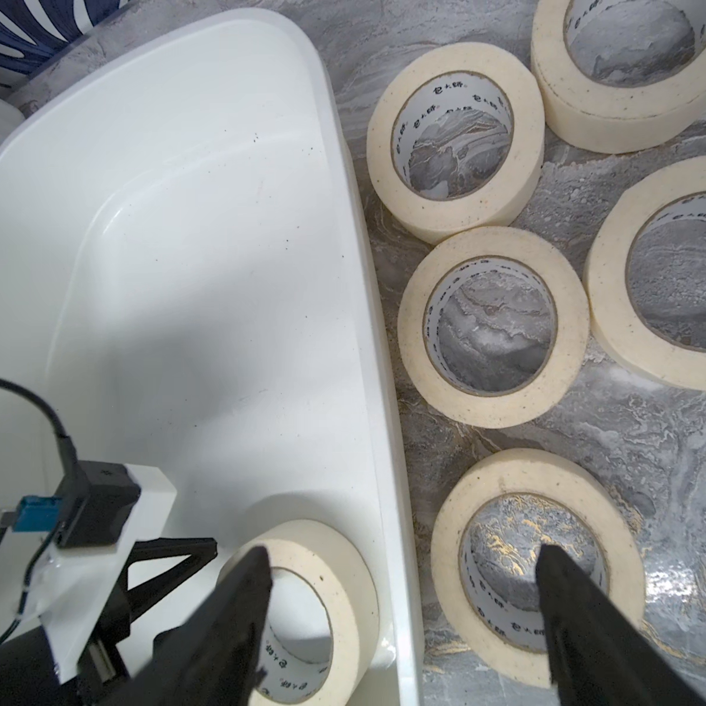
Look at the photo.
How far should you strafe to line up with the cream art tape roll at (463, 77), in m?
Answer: Right 0.034 m.
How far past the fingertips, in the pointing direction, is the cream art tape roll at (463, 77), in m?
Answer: 0.244 m.
